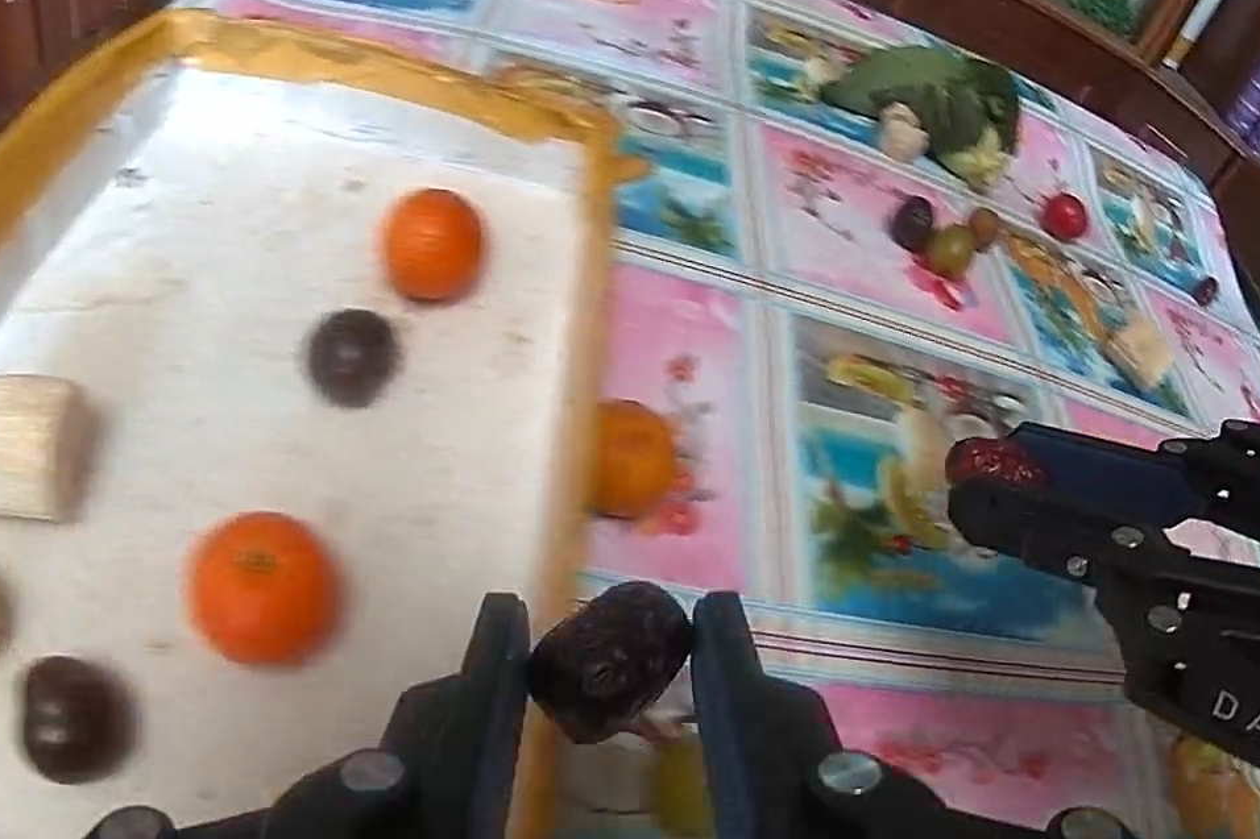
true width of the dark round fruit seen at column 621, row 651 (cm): 1.7
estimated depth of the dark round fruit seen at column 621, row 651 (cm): 11.1
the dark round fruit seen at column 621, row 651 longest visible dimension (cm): 2.5
